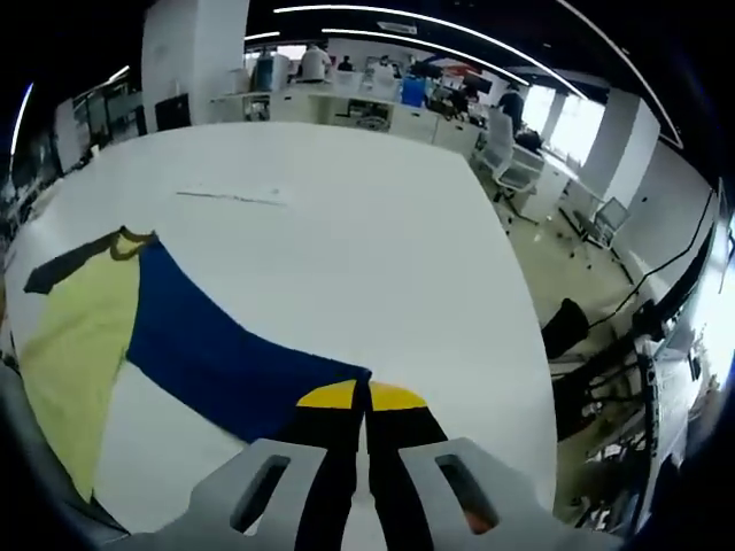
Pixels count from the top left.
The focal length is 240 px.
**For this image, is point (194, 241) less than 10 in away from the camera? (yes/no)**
no

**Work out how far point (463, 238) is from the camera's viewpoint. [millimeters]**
Close to 422 mm.

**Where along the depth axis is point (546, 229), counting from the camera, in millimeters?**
It's about 2262 mm away.

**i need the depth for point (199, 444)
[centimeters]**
It's roughly 15.1 cm from the lens.

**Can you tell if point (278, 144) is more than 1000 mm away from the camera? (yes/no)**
no

